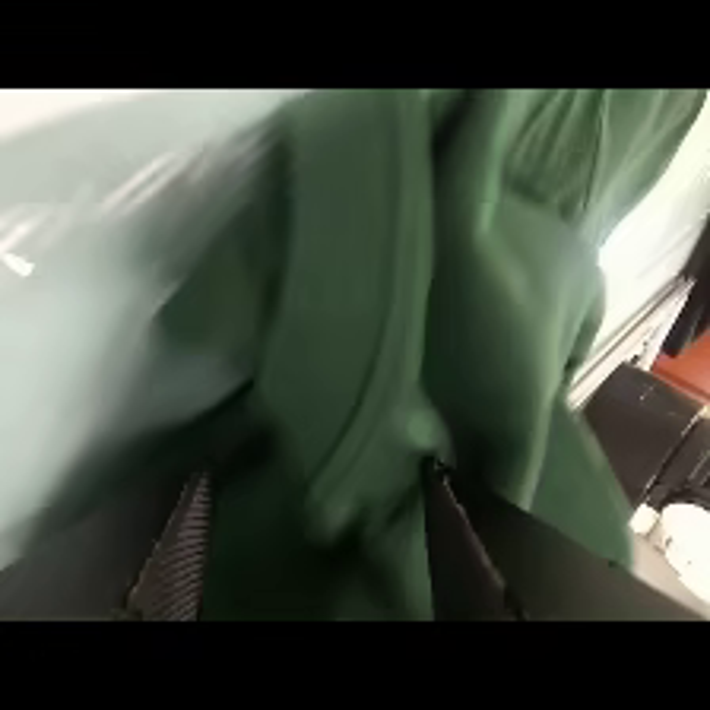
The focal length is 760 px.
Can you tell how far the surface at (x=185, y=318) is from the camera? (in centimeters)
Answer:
Depth: 19.4 cm.
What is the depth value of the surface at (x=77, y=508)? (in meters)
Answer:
Estimated at 0.199 m.
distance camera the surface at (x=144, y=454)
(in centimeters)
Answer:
It's roughly 21.0 cm from the lens.
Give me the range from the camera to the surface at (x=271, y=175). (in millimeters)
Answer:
The camera is 190 mm from the surface at (x=271, y=175).
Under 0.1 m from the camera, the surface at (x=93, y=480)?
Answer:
Nope.
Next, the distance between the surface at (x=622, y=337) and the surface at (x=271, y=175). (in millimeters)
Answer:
489 mm
